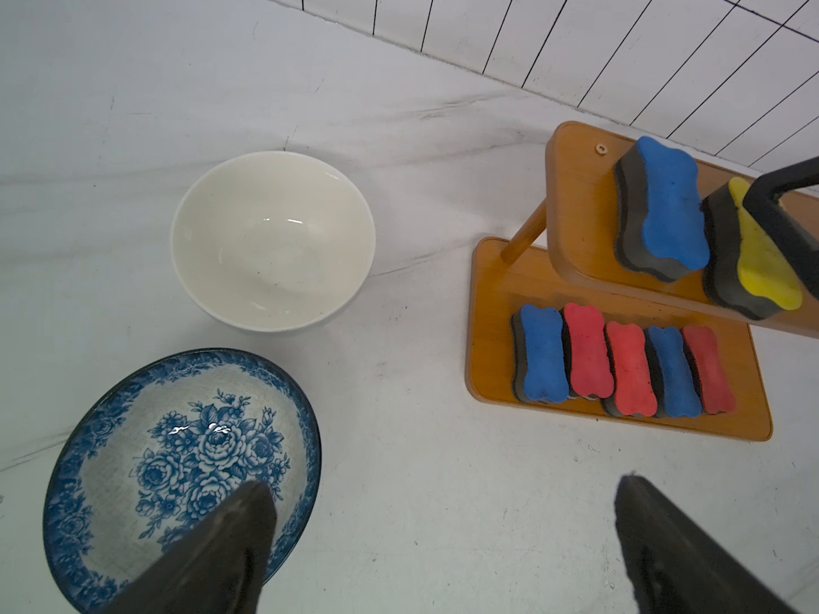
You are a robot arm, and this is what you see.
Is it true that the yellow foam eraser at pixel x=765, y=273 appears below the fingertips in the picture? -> No.
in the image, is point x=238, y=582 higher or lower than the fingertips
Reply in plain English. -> Point x=238, y=582 is lower in the image.
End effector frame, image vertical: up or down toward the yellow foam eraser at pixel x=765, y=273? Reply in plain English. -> In the wrist camera frame, the gripper points at the yellow foam eraser at pixel x=765, y=273 by going up.
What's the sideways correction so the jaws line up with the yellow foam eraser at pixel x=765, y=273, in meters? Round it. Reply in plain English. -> The lateral move that lines the hand up with the yellow foam eraser at pixel x=765, y=273 is 0.15 metres right.
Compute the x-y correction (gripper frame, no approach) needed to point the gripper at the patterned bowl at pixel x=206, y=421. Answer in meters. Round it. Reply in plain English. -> In the gripper frame, pointing the fingers straight at the patterned bowl at pixel x=206, y=421 calls for a shift of 0.14 metres left and 0.09 metres down.
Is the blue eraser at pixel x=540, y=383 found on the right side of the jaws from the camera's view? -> Yes.
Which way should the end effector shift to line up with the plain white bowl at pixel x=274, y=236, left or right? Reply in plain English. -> Measured against the claw, the plain white bowl at pixel x=274, y=236 lies left.
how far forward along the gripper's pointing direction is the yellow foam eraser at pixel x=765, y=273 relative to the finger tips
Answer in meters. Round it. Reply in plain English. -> Depth-wise, along the approach, the yellow foam eraser at pixel x=765, y=273 lies in front of the fingers by 0.09 metres.
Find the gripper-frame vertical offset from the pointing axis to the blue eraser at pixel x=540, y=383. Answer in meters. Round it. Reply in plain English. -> The TCP, moving up or down in the gripper's own frame to center on the blue eraser at pixel x=540, y=383, needs to go 0.10 metres down.
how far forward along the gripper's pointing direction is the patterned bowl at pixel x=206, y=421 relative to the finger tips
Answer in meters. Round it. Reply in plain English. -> Only counting the approach direction, the patterned bowl at pixel x=206, y=421 is forward of the fingertip plane by 0.11 metres.
